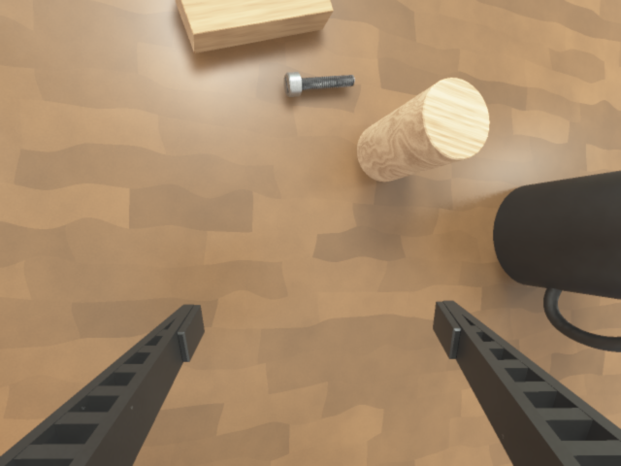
Q: Would you say the surface at (251, 17) lies more than 30 cm from where the camera is?
(1) No (2) Yes
A: (1)
Q: is the cylinder at (426, 132) more distant from the lens than the bolt at (299, 83)
(1) No (2) Yes
A: (1)
Q: Estimate the real-world distance between the block at (248, 20) and the bolt at (299, 83).
(1) 4.6 cm (2) 3.0 cm
A: (1)
Q: Which is nearest the camera out of the surface at (342, 329) and the block at (248, 20)?
(1) the block at (248, 20) (2) the surface at (342, 329)
A: (1)
